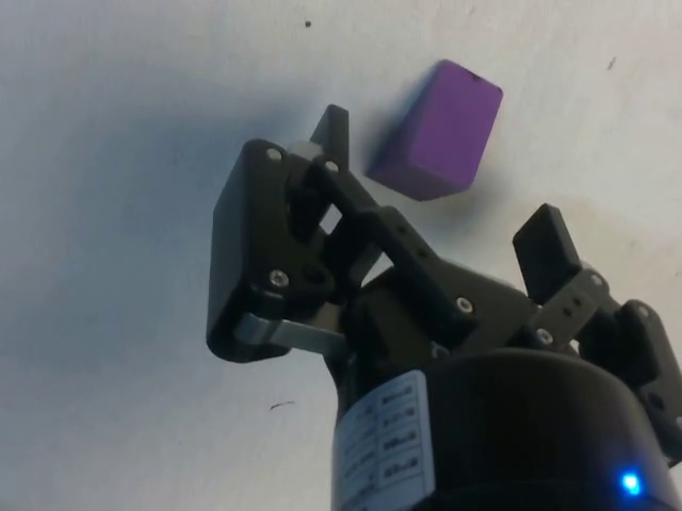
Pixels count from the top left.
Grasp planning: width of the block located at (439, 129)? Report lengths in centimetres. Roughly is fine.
roughly 4 centimetres
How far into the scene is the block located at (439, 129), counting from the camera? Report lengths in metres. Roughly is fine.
roughly 0.24 metres
